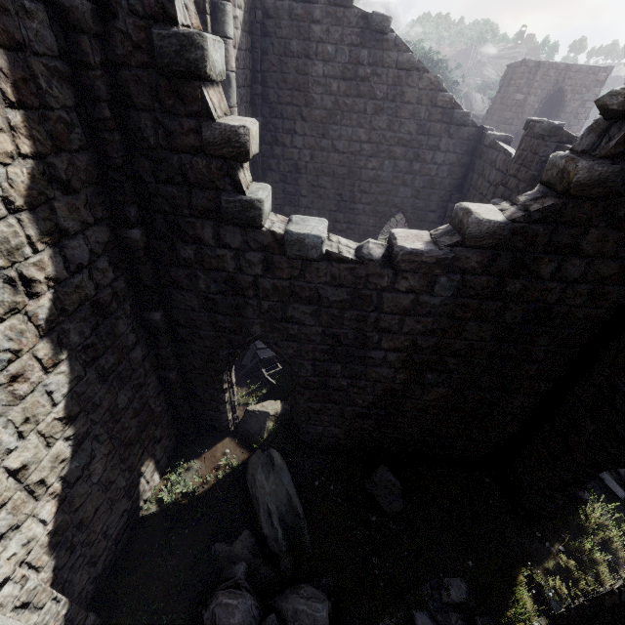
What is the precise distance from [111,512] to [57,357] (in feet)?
11.4

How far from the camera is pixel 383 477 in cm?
785

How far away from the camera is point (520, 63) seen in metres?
24.2

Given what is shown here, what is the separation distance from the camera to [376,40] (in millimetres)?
10656

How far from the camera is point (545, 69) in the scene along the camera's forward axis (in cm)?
2333

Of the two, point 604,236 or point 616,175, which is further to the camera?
point 604,236

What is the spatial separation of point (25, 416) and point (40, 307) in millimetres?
1313

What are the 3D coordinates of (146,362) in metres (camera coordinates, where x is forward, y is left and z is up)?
(6.36, 3.37, -1.02)

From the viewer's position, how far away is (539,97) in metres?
24.3

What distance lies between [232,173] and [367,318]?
342 centimetres

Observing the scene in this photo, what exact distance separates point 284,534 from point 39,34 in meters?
8.92

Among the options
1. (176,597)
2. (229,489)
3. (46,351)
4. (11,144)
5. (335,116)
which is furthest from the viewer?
(335,116)

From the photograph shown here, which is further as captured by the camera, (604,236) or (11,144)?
(604,236)

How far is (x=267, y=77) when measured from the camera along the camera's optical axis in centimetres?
1148

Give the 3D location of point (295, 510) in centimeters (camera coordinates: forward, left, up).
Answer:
(724, 40, -458)

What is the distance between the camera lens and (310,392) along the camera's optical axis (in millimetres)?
7348

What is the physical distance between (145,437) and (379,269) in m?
5.93

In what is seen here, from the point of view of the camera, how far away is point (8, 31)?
121 inches

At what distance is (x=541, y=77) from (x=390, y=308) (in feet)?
97.3

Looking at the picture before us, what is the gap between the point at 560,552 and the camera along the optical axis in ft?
23.3

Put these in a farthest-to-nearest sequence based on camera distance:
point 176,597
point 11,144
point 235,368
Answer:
point 235,368, point 176,597, point 11,144

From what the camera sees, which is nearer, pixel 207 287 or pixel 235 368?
pixel 207 287

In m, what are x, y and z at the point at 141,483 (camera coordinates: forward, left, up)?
(6.66, 3.65, -3.65)
